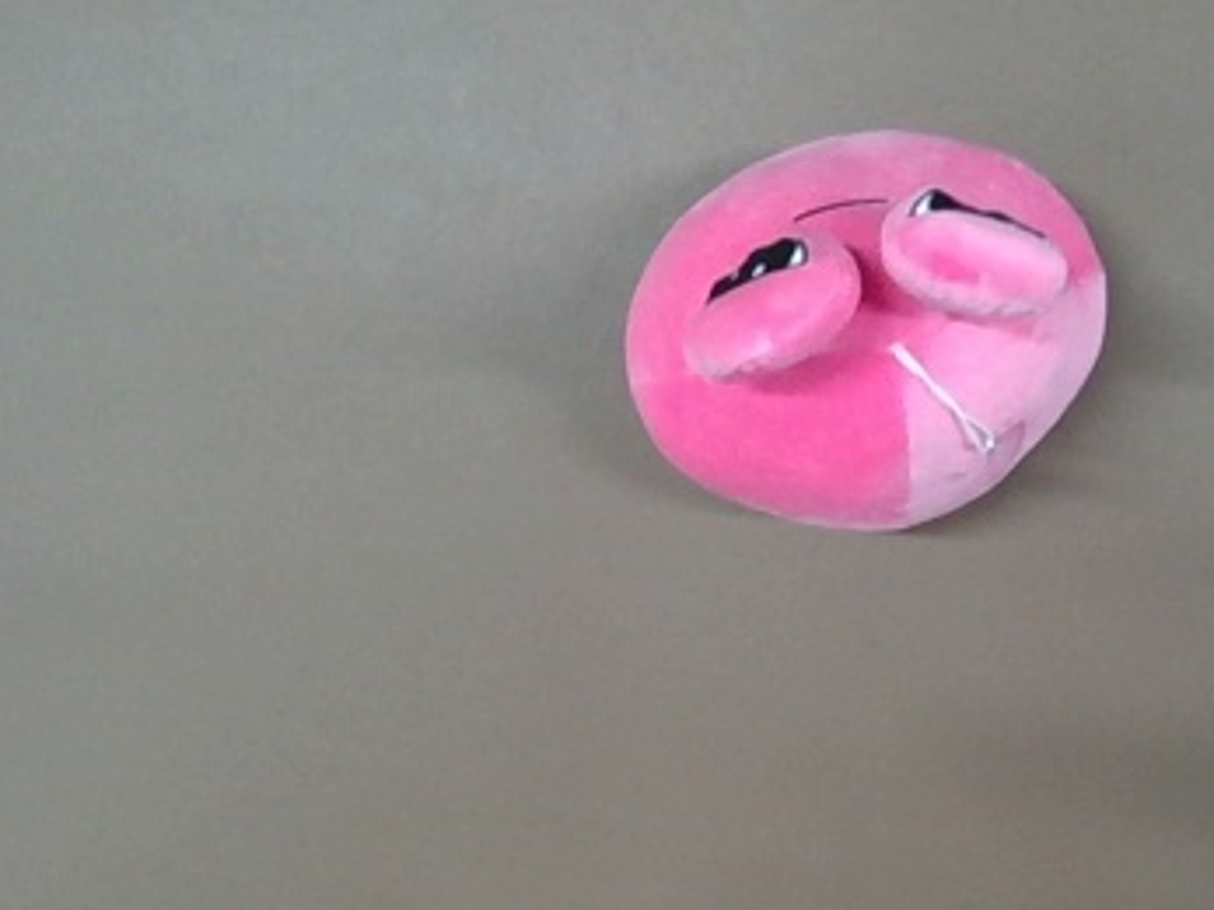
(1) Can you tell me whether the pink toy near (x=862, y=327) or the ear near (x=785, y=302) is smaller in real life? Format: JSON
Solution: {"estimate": "ear"}
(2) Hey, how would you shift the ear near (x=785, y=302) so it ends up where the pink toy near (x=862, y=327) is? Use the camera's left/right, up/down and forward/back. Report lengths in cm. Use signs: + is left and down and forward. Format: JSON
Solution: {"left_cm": -2.5, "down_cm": 0.1, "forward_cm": 2.9}
